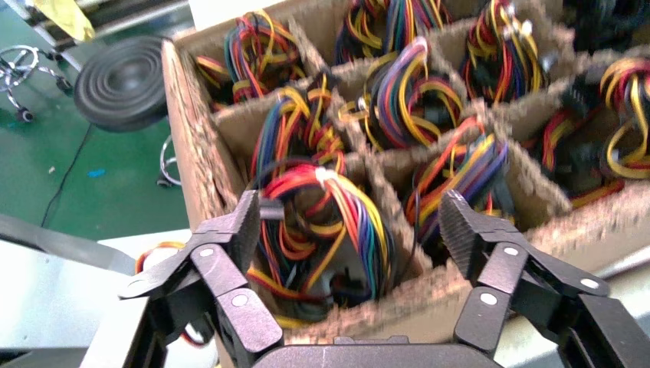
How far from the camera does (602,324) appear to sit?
79mm

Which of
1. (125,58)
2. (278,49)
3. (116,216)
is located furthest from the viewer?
(116,216)

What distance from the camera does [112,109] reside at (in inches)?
30.46

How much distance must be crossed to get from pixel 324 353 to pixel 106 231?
145.0 cm

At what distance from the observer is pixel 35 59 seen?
1.672 meters

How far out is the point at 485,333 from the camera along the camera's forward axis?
0.074 metres

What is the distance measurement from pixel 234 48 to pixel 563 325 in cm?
25.0

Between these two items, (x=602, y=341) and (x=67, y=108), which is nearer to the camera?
(x=602, y=341)

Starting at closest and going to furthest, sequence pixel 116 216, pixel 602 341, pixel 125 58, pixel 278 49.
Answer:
pixel 602 341
pixel 278 49
pixel 125 58
pixel 116 216

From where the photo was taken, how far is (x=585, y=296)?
8.8cm

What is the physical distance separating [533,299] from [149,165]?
148.1 cm

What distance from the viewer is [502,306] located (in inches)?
3.23

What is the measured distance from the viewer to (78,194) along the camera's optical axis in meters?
1.332

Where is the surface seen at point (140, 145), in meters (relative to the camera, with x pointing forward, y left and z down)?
(1.401, 0.787, -0.179)

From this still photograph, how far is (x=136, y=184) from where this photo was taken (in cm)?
131.8

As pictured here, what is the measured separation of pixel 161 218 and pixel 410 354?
1.342 m

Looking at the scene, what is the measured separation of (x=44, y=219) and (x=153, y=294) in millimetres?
1612

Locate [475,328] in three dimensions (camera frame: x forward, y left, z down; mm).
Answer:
(76, -34, 32)

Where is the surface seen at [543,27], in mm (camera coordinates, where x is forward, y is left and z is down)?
(267, -174, -129)

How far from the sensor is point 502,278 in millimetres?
93

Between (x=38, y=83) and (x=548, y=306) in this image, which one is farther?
(x=38, y=83)

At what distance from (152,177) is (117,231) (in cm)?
23.7

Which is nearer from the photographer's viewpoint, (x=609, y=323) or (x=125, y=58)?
(x=609, y=323)
